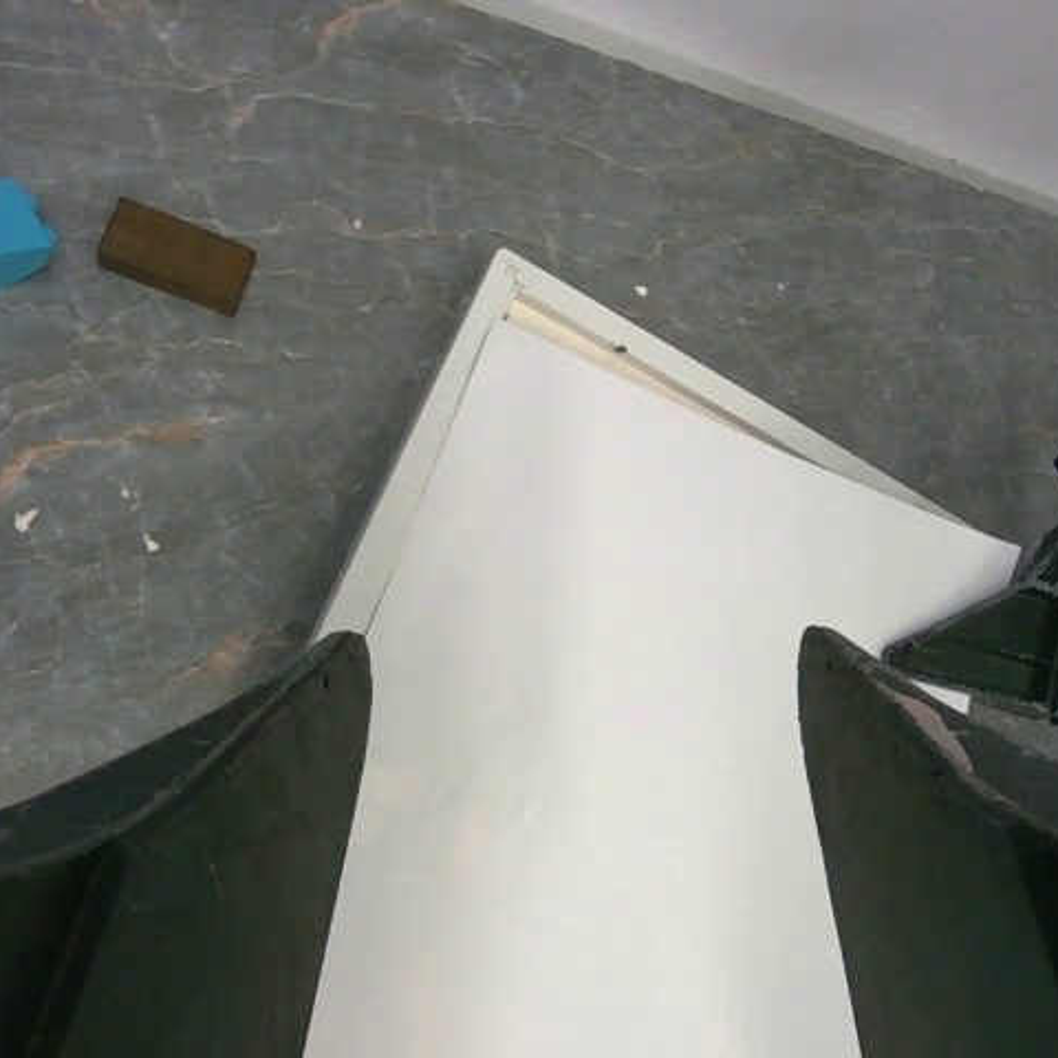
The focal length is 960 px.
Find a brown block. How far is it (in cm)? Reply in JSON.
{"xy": [159, 252], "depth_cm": 41.2}
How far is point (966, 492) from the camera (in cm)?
60.4
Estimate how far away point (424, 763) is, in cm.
40.6
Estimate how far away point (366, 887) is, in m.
0.388
